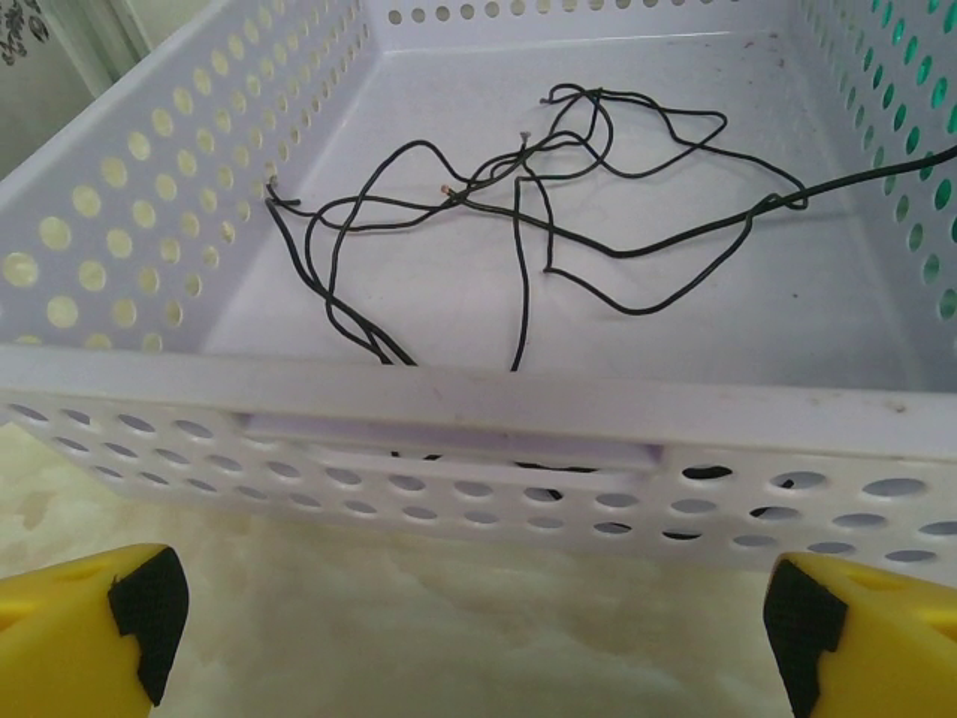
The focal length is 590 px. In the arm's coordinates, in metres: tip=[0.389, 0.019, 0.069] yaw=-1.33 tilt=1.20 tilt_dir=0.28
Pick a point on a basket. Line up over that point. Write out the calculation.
Basket: pixel (769, 418)
Going straight down, the gripper lands at: (495, 677)
Error right in the image ≈ 0.041 m
Error up in the image ≈ 0.008 m
Image right, in the arm's axes = (cos(yaw), sin(yaw)) = (cos(-1.33), sin(-1.33)) = (0.238, -0.971)
Image up, in the arm's axes = (-sin(yaw), cos(yaw)) = (0.971, 0.238)
Move = error right × image right + error up × image up = 0.041 × (0.238, -0.971) + 0.008 × (0.971, 0.238) = (0.018, -0.038) m
Target = tip + move = (0.389, 0.019) + (0.018, -0.038) = (0.407, -0.019) m
Length of the move = √(0.018² + (-0.038)²) = 0.042 m
Lined up to begin with (within 0.02 m)? 0.042 ≥ 0.02, so no
